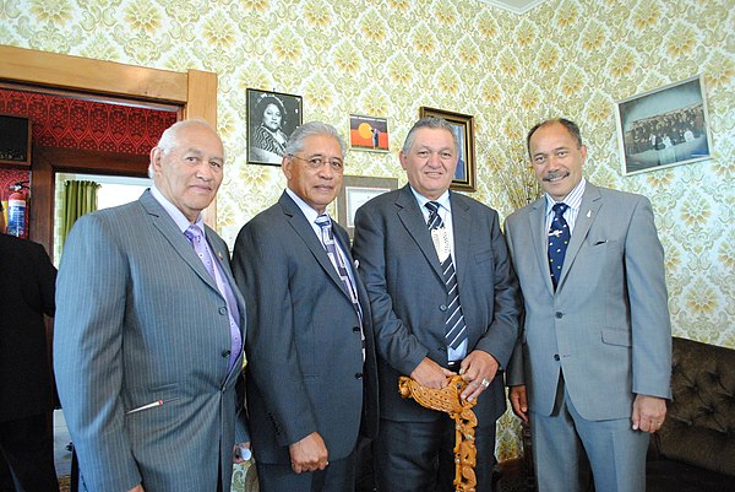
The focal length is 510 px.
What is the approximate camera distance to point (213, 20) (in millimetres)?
2539

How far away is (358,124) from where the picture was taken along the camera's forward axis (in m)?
2.92

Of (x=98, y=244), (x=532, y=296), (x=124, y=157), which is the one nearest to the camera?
(x=98, y=244)

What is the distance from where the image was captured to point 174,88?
7.94 feet

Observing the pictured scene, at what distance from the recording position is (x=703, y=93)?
2.54m

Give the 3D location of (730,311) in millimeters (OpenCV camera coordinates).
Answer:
(1751, 313, 2459)

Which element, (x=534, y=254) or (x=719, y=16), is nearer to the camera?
(x=534, y=254)

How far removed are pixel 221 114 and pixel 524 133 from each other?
2.07m

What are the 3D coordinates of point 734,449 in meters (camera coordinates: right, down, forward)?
(1.42, 0.79, 1.98)

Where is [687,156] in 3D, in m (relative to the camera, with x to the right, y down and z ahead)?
(1.64, -0.46, 2.62)

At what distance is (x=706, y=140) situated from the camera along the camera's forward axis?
2529mm

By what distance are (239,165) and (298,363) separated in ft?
4.49

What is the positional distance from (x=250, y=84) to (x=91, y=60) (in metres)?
0.72

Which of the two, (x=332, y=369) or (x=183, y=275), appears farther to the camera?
(x=332, y=369)

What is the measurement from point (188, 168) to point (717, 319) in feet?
8.35

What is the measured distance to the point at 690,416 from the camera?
2180 millimetres

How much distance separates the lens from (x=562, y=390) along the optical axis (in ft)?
5.91

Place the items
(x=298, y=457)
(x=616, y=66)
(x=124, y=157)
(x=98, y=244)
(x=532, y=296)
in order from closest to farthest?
(x=98, y=244), (x=298, y=457), (x=532, y=296), (x=616, y=66), (x=124, y=157)

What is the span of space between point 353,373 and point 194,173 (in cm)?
77

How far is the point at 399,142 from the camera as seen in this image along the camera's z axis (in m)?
3.06

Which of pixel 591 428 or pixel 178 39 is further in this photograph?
pixel 178 39

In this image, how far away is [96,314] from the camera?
1146mm

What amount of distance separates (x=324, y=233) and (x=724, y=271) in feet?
6.70
